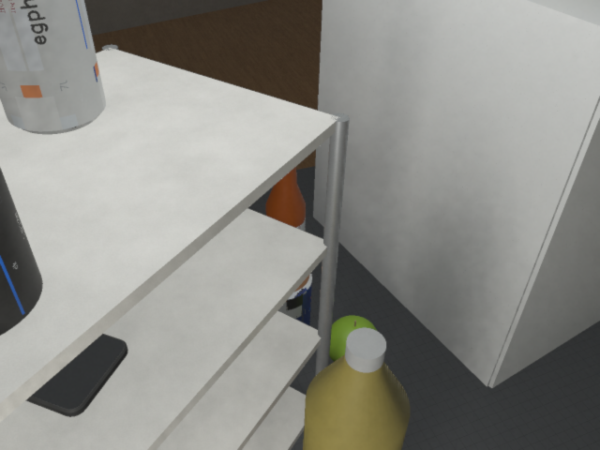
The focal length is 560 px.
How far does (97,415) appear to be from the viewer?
398mm

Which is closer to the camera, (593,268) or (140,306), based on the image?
(140,306)

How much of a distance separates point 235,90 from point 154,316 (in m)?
0.210

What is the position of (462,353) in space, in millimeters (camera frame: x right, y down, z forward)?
(228, 180, 782)

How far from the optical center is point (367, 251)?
3.004 ft

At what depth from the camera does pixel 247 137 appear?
0.436 m

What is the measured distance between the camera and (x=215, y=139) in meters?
0.433

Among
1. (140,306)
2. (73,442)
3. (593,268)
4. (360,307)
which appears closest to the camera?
(73,442)

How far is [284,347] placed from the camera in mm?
620

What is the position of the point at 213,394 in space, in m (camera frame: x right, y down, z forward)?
(-0.089, 0.173, 0.572)

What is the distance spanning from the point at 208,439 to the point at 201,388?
5.61 inches

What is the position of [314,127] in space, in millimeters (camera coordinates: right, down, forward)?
(12, -79, 451)

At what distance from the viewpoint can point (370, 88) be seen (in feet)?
2.514

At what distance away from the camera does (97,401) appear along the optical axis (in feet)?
1.336

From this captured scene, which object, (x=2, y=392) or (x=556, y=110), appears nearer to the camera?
(x=2, y=392)

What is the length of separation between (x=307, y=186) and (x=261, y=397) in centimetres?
60.6

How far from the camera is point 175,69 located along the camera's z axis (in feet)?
1.742

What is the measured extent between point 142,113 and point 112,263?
18.2cm

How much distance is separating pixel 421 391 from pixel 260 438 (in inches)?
8.89

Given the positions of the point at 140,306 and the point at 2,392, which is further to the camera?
the point at 140,306

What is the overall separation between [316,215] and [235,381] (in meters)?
0.489

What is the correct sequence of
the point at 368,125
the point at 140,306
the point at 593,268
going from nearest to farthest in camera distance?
1. the point at 140,306
2. the point at 593,268
3. the point at 368,125

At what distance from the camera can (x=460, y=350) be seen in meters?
0.783
